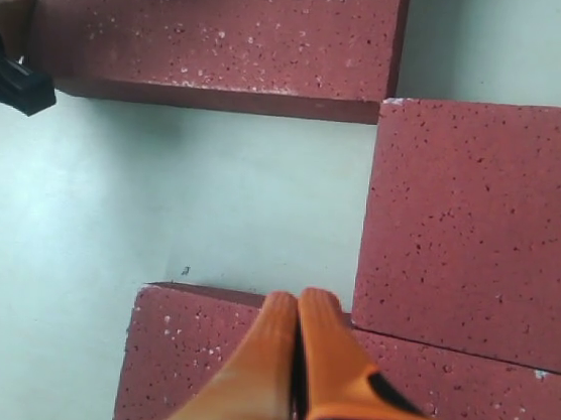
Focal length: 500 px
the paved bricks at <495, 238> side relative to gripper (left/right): Right
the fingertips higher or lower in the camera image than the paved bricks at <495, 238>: Lower
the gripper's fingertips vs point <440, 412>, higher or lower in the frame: Higher
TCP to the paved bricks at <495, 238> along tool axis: 11.0 centimeters
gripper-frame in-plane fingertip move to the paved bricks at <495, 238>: 9.3 centimeters right, then 2.9 centimeters down
